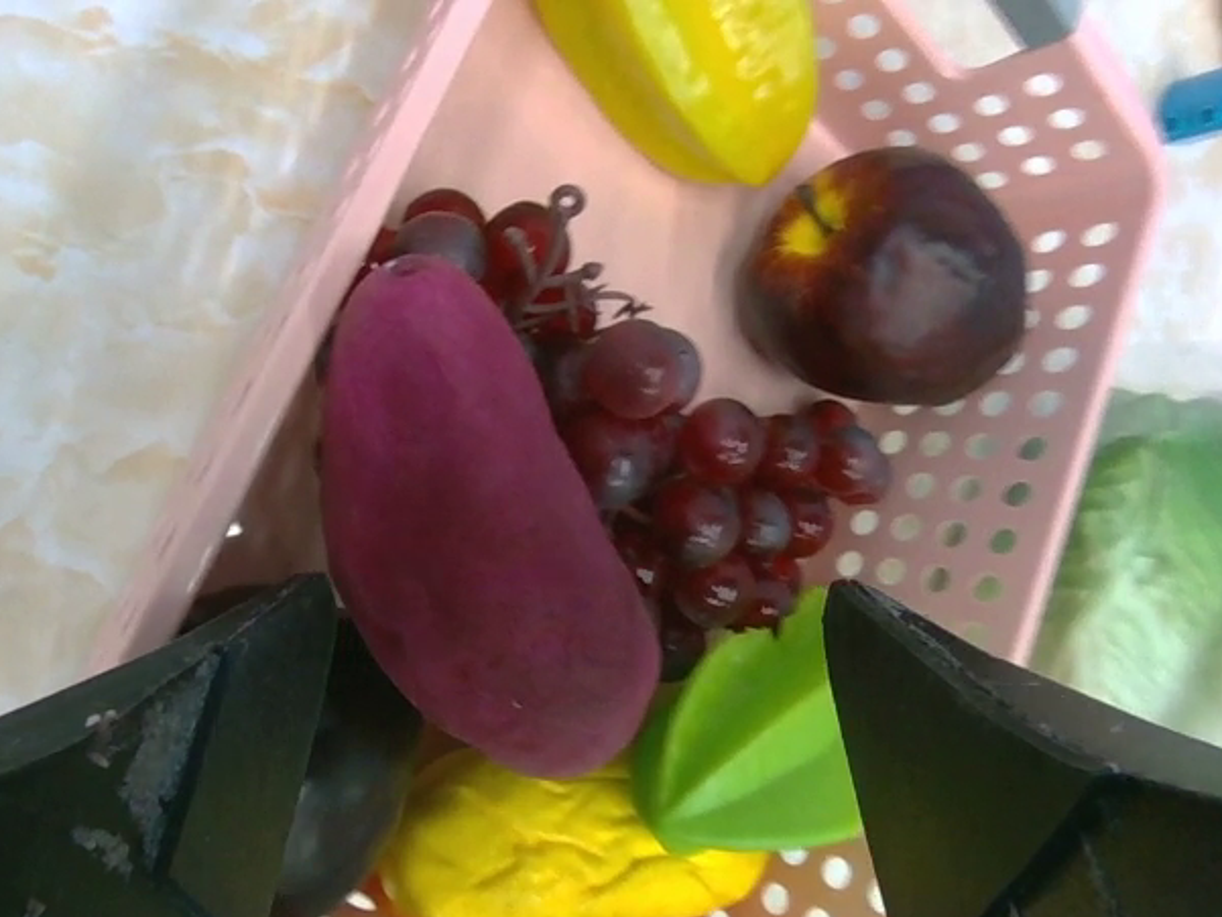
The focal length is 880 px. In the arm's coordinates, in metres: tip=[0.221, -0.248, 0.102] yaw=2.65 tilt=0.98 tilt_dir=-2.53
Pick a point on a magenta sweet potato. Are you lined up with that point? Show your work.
Magenta sweet potato: at (482, 578)
Going straight down, the gripper lands at: (571, 602)
Gap right in the image ≈ -0.017 m
Gap up in the image ≈ 0.007 m
Image right, in the arm's axes = (cos(yaw), sin(yaw)) = (cos(2.65), sin(2.65)) = (-0.882, 0.472)
Image up, in the arm's axes = (-sin(yaw), cos(yaw)) = (-0.472, -0.882)
Move = gap right * image right + gap up * image up = -0.017 * (-0.882, 0.472) + 0.007 * (-0.472, -0.882) = (0.012, -0.014) m
Target = tip + move = (0.221, -0.248) + (0.012, -0.014) = (0.233, -0.262) m
Distance to move = sqrt(0.012^2 + (-0.014)^2) = 0.018 m
Lined up (within 0.02 m)? 0.018 < 0.02, so yes
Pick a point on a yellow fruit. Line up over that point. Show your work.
Yellow fruit: at (698, 76)
Going straight down, the gripper lands at: (571, 602)
Gap right in the image ≈ 0.066 m
Gap up in the image ≈ 0.119 m
Image right, in the arm's axes = (cos(yaw), sin(yaw)) = (cos(2.65), sin(2.65)) = (-0.882, 0.472)
Image up, in the arm's axes = (-sin(yaw), cos(yaw)) = (-0.472, -0.882)
Move = gap right * image right + gap up * image up = 0.066 * (-0.882, 0.472) + 0.119 * (-0.472, -0.882) = (-0.114, -0.074) m
Target = tip + move = (0.221, -0.248) + (-0.114, -0.074) = (0.107, -0.322) m
Distance to move = sqrt((-0.114)^2 + (-0.074)^2) = 0.136 m
Lined up to begin with (within 0.02 m)? 0.136 >= 0.02, so no
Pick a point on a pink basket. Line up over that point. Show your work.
Pink basket: at (1040, 120)
Going straight down, the gripper lands at: (571, 602)
Gap right in the image ≈ 0.182 m
Gap up in the image ≈ 0.127 m
Image right, in the arm's axes = (cos(yaw), sin(yaw)) = (cos(2.65), sin(2.65)) = (-0.882, 0.472)
Image up, in the arm's axes = (-sin(yaw), cos(yaw)) = (-0.472, -0.882)
Move = gap right * image right + gap up * image up = 0.182 * (-0.882, 0.472) + 0.127 * (-0.472, -0.882) = (-0.220, -0.026) m
Target = tip + move = (0.221, -0.248) + (-0.220, -0.026) = (0.001, -0.274) m
Distance to move = sqrt((-0.220)^2 + (-0.026)^2) = 0.222 m
Lined up to begin with (within 0.02 m)? 0.222 >= 0.02, so no
